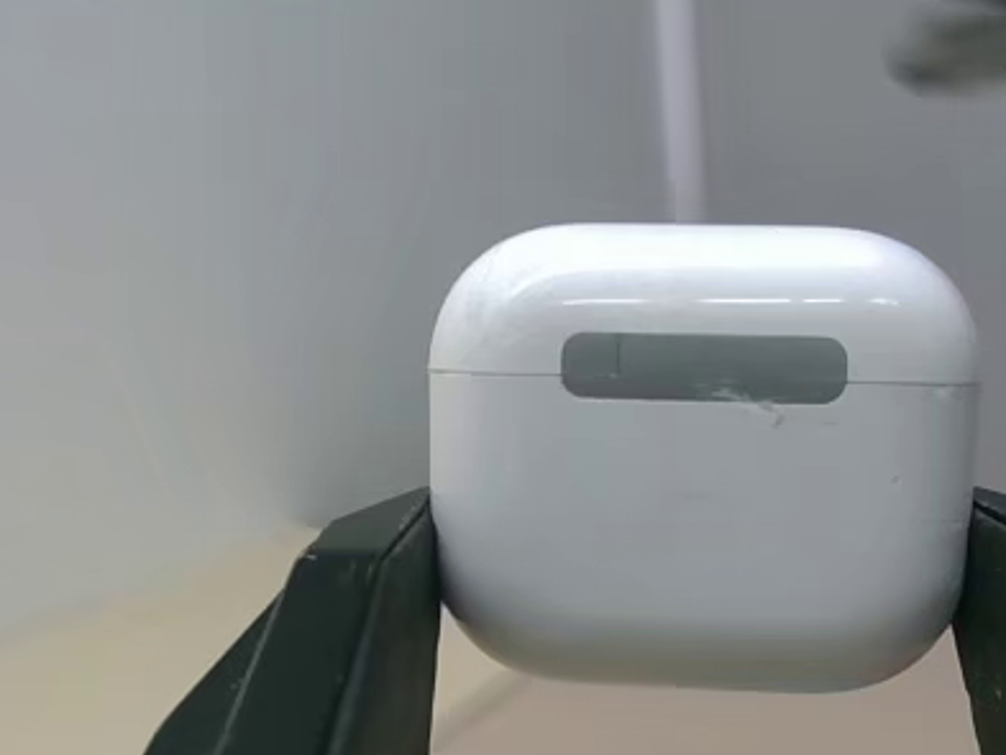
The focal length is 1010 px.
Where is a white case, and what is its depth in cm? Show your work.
Pixel: (710, 459)
Opposite edges: (431, 459), (974, 459)
Apparent size = 974 - 431 = 543 px
True size ~ 4.8 cm
Distance from the camera = focal length * true size / apparent size = 1010 * 4.8 / 543 = 8.9 cm
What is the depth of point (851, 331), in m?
0.085
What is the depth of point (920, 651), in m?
0.089
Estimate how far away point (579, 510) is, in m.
0.088
